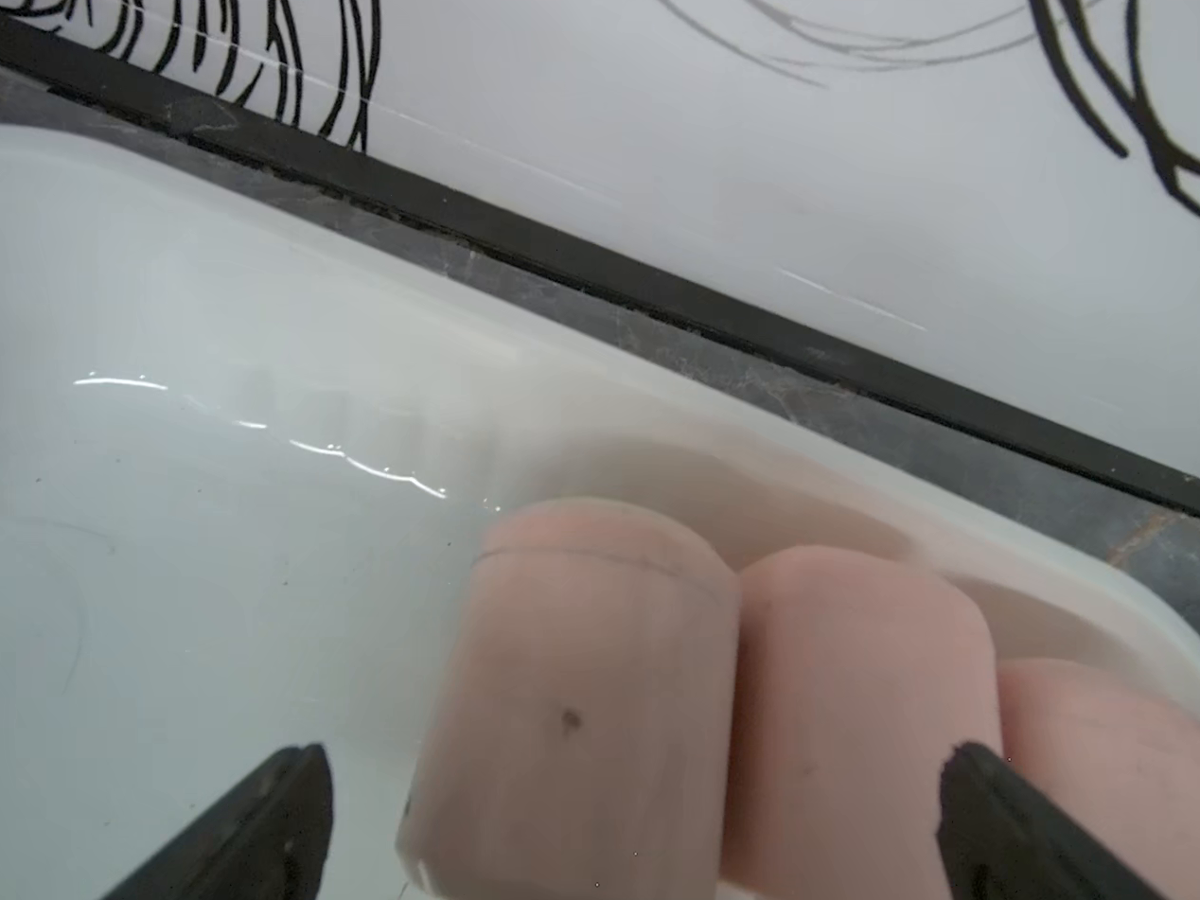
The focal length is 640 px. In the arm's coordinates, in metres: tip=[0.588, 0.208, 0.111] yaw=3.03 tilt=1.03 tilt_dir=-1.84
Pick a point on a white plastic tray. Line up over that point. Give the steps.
White plastic tray: at (137, 438)
Spot straight below the gripper: (634, 777)
Offset right in the image: about -0.121 m
Offset up in the image: about 0.077 m
Image right, in the arm's axes = (cos(yaw), sin(yaw)) = (cos(3.03), sin(3.03)) = (-0.994, 0.111)
Image up, in the arm's axes = (-sin(yaw), cos(yaw)) = (-0.111, -0.994)
Move = offset right * image right + offset up * image up = -0.121 * (-0.994, 0.111) + 0.077 * (-0.111, -0.994) = (0.112, -0.090) m
New position = tip + move = (0.588, 0.208) + (0.112, -0.090) = (0.700, 0.118) m
Length of the move = sqrt(0.112^2 + (-0.090)^2) = 0.144 m
Lined up already (within 0.02 m)? 0.144 >= 0.02, so no
